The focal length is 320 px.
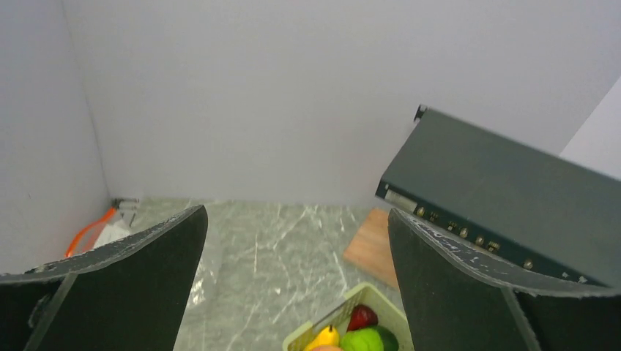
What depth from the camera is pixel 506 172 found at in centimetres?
55.4

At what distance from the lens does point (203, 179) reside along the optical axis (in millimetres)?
784

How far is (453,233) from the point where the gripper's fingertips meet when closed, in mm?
410

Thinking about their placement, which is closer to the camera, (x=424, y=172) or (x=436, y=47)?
(x=424, y=172)

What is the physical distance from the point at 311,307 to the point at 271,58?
19.73 inches

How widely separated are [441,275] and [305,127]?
2.165 ft

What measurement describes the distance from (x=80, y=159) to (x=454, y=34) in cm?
79.0

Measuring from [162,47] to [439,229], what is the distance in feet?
1.93

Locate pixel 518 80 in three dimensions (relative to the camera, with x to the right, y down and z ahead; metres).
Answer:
(0.488, -0.228, 0.730)

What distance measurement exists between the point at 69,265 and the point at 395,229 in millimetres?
114

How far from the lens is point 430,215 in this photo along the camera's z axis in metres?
0.49

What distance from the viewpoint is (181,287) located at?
12.1 centimetres

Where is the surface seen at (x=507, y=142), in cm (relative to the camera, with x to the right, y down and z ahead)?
(39.7, -7.1, 62.8)

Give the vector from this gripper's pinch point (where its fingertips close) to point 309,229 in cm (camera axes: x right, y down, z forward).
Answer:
(0.5, 11.4, 64.4)

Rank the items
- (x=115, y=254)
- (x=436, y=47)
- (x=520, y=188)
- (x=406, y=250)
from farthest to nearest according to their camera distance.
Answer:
(x=436, y=47), (x=520, y=188), (x=406, y=250), (x=115, y=254)

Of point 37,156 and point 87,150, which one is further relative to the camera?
point 87,150

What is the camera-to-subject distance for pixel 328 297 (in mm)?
648

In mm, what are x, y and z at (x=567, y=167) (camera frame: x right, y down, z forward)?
(487, -20, 591)

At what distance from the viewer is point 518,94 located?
75.4 cm

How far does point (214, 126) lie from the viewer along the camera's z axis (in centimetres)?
70.2

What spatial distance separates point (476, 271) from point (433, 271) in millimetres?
20

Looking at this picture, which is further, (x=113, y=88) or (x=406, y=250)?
(x=113, y=88)

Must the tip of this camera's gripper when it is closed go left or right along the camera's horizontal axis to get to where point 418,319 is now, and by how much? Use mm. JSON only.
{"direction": "right", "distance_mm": 43}

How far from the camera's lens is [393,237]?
140 millimetres

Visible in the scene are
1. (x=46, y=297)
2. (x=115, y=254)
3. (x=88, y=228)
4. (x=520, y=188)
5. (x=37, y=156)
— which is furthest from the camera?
(x=88, y=228)

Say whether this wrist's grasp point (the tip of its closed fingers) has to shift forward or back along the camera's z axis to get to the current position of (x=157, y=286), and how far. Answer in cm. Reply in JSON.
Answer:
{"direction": "back", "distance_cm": 4.7}

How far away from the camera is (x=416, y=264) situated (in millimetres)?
110
